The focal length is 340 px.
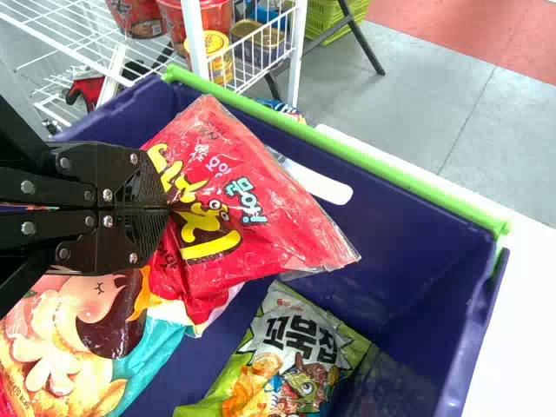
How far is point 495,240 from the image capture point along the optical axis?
10.73 inches

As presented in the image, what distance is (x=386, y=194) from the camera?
312 mm

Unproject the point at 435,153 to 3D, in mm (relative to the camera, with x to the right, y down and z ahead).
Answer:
(689, -239, 1528)

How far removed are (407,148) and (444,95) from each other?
0.514 metres

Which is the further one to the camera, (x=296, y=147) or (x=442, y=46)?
(x=442, y=46)

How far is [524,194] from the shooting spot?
1.420 metres

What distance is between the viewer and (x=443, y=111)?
1717 millimetres

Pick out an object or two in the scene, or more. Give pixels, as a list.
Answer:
- green-and-white bag (290,360)

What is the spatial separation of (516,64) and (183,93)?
2.325m

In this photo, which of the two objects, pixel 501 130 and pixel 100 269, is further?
pixel 501 130

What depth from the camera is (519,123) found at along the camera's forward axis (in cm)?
170.1

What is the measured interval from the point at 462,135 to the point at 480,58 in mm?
760

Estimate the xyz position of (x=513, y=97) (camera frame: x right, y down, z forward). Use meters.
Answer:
(1.253, -0.590, 1.832)

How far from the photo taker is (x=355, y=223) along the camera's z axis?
353mm

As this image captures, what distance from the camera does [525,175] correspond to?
4.884ft

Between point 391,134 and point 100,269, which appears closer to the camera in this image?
point 100,269

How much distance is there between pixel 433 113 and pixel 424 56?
1.788ft

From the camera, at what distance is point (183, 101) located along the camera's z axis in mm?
374
